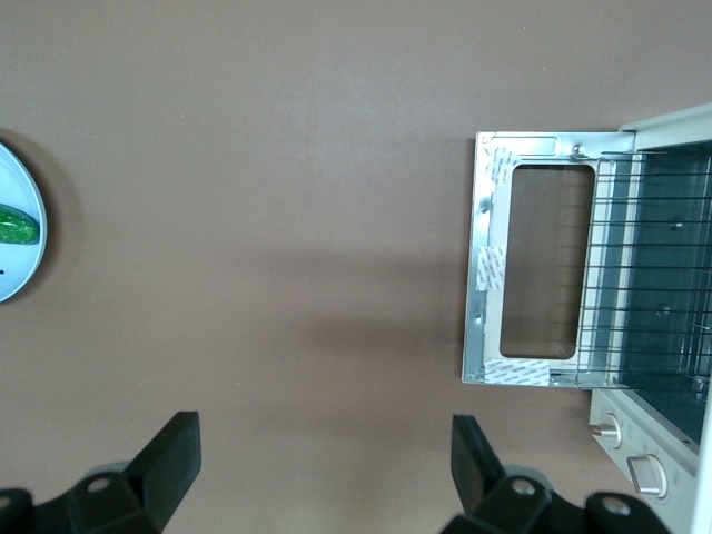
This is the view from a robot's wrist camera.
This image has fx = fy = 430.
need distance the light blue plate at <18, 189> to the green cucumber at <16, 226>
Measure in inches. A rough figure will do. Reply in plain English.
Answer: Straight-line distance, the light blue plate at <18, 189> to the green cucumber at <16, 226>: 2 inches.
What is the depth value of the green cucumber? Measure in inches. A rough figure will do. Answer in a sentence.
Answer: The distance from the camera to the green cucumber comes out to 20 inches.
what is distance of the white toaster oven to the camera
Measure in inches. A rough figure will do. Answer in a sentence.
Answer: The white toaster oven has a depth from the camera of 19 inches.
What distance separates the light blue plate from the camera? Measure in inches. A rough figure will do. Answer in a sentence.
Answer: Relative to the camera, the light blue plate sits at a depth of 20 inches.
